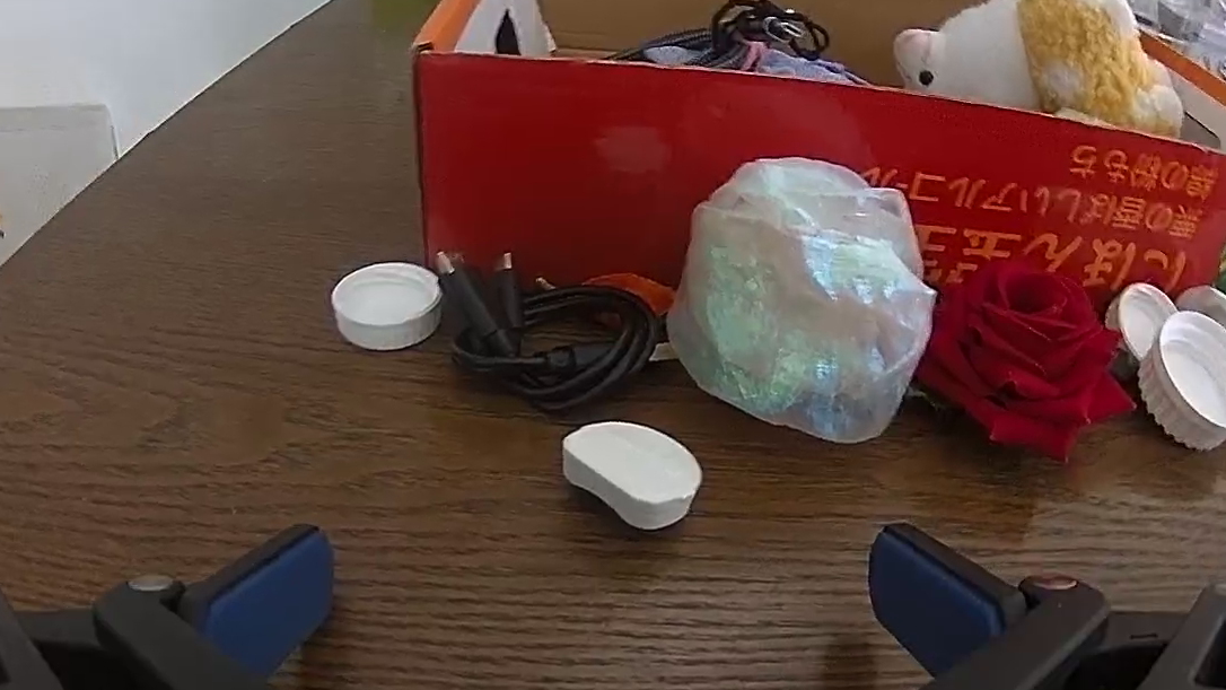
<question>In the camera image, is it false that the white cap @ (386, 304) isn't on the yellow-white plush toy @ (1040, 50)'s right?</question>
<answer>no</answer>
<question>If the image is given a quarter turn clockwise, would the white cap @ (386, 304) end up above or below the yellow-white plush toy @ (1040, 50)?</question>
<answer>above</answer>
